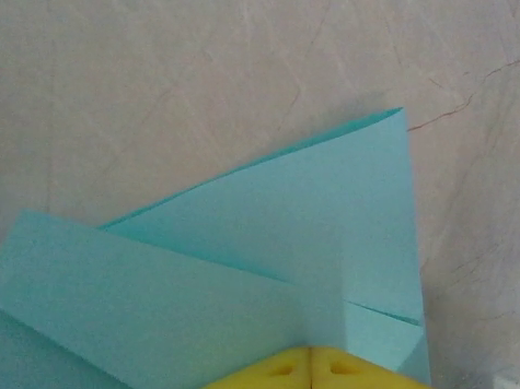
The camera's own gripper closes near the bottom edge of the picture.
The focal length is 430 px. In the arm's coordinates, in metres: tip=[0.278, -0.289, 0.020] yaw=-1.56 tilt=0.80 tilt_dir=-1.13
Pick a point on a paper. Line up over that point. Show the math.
Paper: at (290, 231)
Where the gripper would land: (302, 367)
Gap right in the picture ~ -0.005 m
Gap up in the picture ~ 0.032 m
Picture right, in the arm's axes = (cos(yaw), sin(yaw)) = (cos(-1.56), sin(-1.56)) = (0.011, -1.000)
Picture up, in the arm's axes = (-sin(yaw), cos(yaw)) = (1.000, 0.011)
Move = gap right * picture right + gap up * picture up = -0.005 * (0.011, -1.000) + 0.032 * (1.000, 0.011) = (0.032, 0.005) m
Goal = tip + move = (0.278, -0.289) + (0.032, 0.005) = (0.310, -0.284) m
Length of the move = sqrt(0.032**2 + 0.005**2) = 0.032 m
Lined up already (within 0.02 m)? 0.032 >= 0.02, so no
